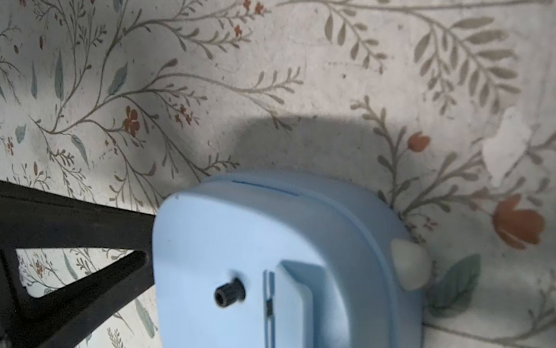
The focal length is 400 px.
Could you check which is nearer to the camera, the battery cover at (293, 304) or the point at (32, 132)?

The battery cover at (293, 304)

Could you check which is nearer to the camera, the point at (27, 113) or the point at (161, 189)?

The point at (161, 189)

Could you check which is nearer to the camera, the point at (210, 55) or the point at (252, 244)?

The point at (252, 244)

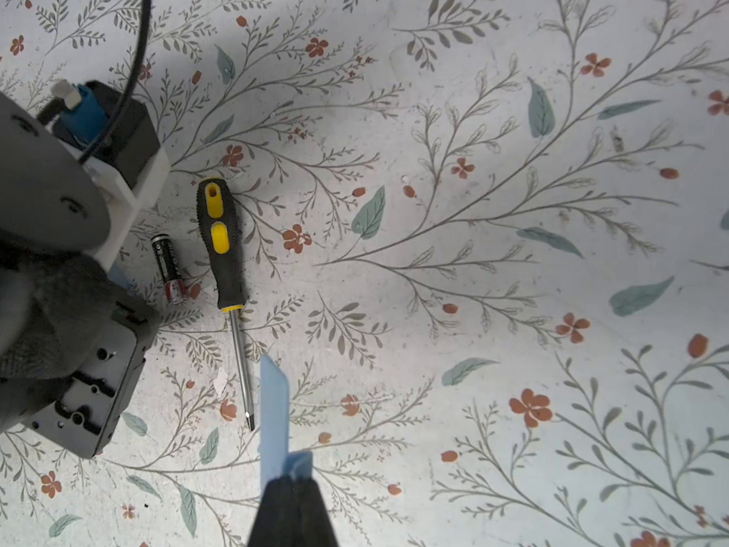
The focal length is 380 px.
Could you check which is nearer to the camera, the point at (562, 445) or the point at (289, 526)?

The point at (289, 526)

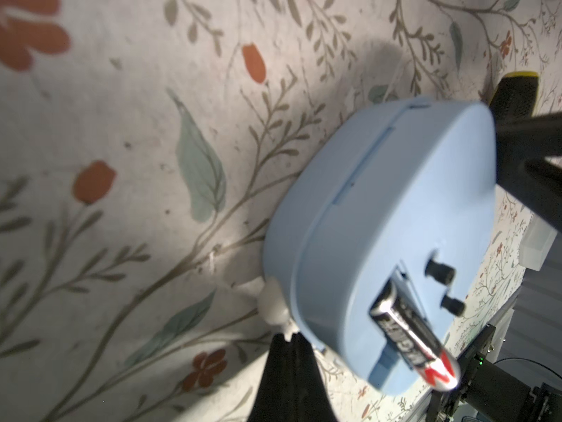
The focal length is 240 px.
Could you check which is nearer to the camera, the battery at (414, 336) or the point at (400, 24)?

The battery at (414, 336)

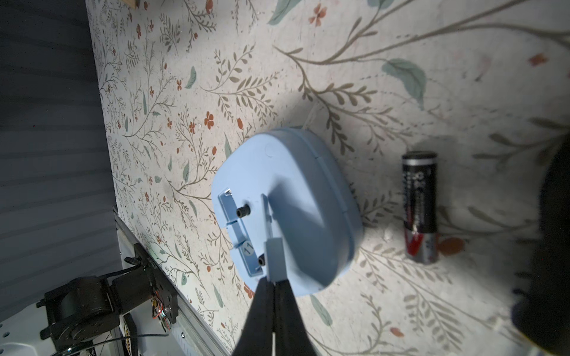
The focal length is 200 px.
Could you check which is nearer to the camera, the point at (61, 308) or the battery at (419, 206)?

The battery at (419, 206)

